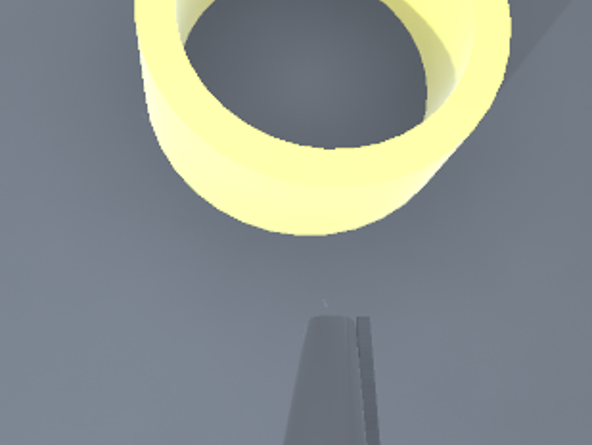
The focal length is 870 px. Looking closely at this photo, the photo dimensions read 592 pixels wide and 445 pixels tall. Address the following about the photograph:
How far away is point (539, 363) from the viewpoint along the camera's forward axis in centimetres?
24.9

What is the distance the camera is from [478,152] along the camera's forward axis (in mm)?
263

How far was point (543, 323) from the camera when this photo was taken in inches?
9.92

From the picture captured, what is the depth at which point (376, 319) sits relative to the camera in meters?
0.247

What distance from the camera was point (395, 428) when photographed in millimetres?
240

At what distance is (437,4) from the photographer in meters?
0.244
